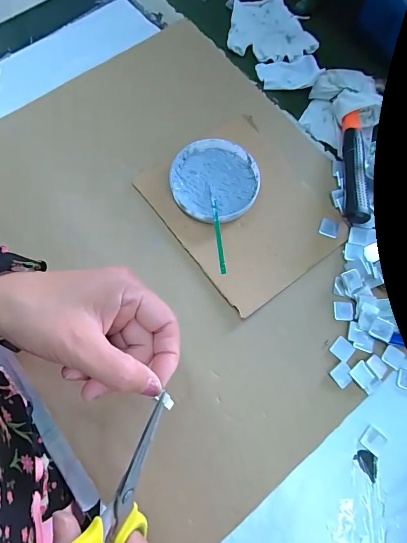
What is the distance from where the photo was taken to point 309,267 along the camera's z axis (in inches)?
14.62

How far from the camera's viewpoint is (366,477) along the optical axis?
315 millimetres

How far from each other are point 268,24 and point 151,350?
1.666 ft

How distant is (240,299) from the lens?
354mm

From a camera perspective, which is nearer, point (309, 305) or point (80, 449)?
point (80, 449)

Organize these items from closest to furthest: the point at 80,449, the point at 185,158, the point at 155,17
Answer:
1. the point at 80,449
2. the point at 185,158
3. the point at 155,17

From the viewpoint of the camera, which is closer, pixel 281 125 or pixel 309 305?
pixel 309 305

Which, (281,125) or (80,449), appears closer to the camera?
(80,449)

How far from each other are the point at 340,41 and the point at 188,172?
1.120 ft

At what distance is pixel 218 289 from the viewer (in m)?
0.356

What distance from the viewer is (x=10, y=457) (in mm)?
218

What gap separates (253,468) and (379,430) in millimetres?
128

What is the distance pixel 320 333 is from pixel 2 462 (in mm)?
287

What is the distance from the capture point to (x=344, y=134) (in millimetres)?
424

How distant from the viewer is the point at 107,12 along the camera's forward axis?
0.482 metres

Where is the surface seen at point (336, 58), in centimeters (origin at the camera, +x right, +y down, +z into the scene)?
(20.6, -33.0, 52.3)

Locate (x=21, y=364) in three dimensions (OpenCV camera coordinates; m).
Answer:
(-0.178, 0.090, 0.330)

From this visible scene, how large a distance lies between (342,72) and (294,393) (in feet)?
1.357

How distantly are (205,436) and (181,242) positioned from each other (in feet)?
0.644

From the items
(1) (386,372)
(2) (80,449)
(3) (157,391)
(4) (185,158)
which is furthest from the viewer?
(4) (185,158)

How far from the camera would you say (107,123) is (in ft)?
1.502

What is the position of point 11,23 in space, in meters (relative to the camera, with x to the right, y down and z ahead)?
(-0.268, -0.346, 0.472)

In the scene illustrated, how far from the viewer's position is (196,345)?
0.330m
